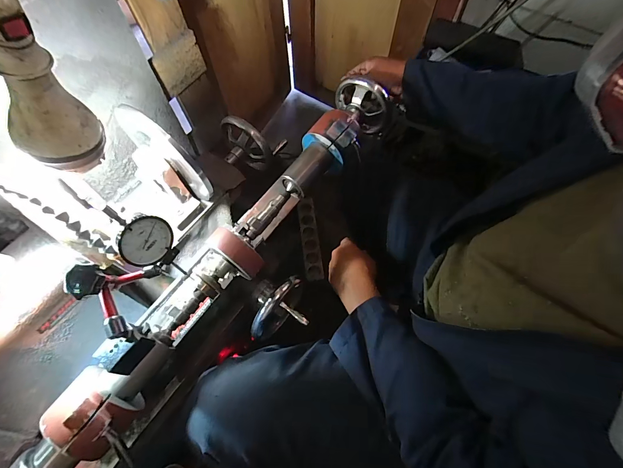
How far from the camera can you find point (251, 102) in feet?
4.503

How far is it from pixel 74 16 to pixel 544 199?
72.3 cm

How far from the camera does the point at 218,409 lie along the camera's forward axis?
1.273 ft

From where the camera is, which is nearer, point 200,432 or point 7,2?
point 7,2

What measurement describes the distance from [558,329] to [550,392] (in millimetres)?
43

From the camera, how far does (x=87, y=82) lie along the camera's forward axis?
591 mm

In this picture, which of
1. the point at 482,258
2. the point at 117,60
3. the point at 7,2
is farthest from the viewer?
the point at 117,60

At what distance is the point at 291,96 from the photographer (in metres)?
1.495

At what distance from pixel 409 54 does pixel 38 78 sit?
1.074 meters

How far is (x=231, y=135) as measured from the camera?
2.172 ft

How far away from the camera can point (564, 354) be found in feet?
0.661

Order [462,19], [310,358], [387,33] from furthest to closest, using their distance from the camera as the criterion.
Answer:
[387,33], [462,19], [310,358]

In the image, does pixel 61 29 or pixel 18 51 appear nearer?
pixel 18 51

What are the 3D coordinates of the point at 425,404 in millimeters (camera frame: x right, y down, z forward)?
(132, 198, 366)

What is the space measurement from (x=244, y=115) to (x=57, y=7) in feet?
2.940

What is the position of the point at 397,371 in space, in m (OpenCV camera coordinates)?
(0.110, 0.176, 0.404)

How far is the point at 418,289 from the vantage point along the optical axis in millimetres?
516

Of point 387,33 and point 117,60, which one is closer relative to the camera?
point 117,60

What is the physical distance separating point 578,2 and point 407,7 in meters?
0.412

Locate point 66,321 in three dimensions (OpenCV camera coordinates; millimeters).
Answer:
(-362, 129, 461)

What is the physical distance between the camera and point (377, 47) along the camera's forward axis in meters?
1.258

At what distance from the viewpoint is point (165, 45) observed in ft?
2.302

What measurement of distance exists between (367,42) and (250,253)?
46.21 inches
